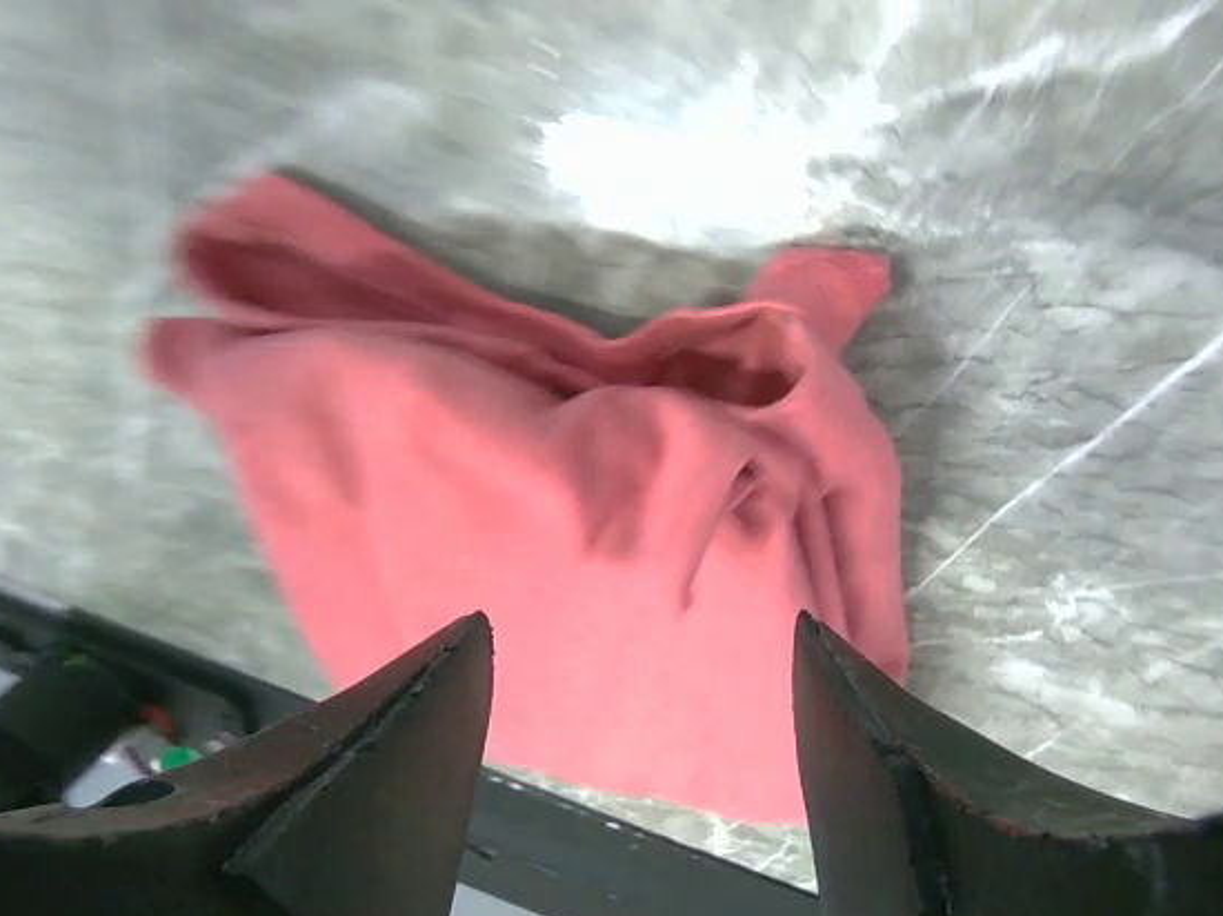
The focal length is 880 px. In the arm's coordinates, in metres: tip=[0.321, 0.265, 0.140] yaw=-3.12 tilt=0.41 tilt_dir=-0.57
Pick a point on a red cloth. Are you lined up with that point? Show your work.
Red cloth: pixel (643, 499)
Going straight down, the gripper lands at: (750, 436)
Offset right in the picture ≈ -0.023 m
Offset up in the picture ≈ -0.017 m
Picture right, in the arm's axes = (cos(yaw), sin(yaw)) = (cos(-3.12), sin(-3.12)) = (-1.000, -0.022)
Picture up, in the arm's axes = (-sin(yaw), cos(yaw)) = (0.022, -1.000)
Move = offset right × picture right + offset up × picture up = -0.023 × (-1.000, -0.022) + (-0.017) × (0.022, -1.000) = (0.023, 0.018) m
Goal = tip + move = (0.321, 0.265) + (0.023, 0.018) = (0.344, 0.283) m
Length of the move = √(0.023² + 0.018²) = 0.029 m
Lined up (within 0.02 m)? 0.029 ≥ 0.02, so no
